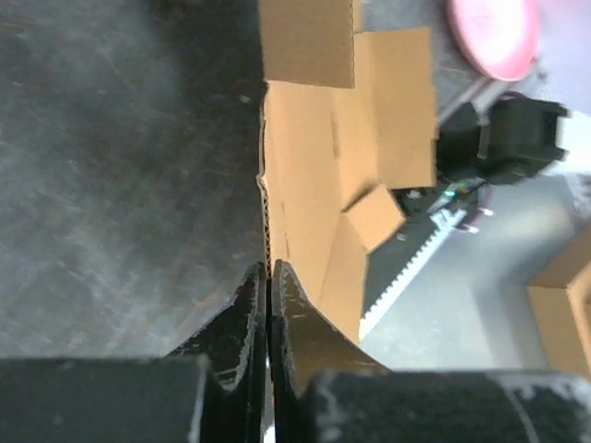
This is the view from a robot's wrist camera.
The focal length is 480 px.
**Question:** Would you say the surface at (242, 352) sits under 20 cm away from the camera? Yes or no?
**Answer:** Yes.

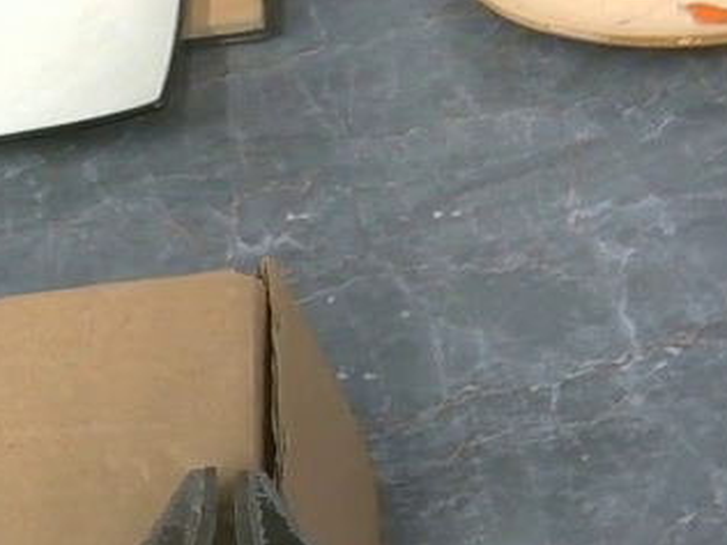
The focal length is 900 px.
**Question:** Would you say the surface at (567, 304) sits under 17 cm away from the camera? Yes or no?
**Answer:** No.

